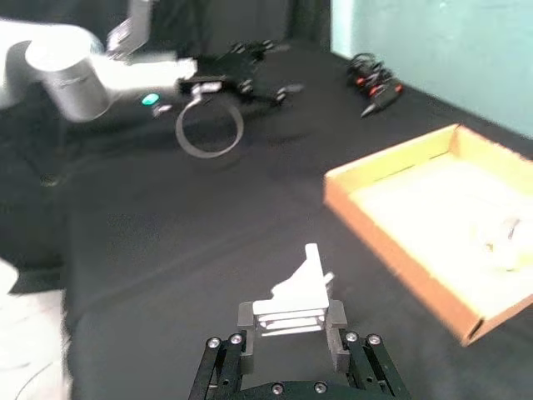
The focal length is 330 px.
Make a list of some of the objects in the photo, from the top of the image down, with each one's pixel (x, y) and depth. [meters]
1. black soldering iron: [377, 82], 0.548 m
2. cardboard box: [425, 204], 0.371 m
3. clear plastic object: [508, 242], 0.305 m

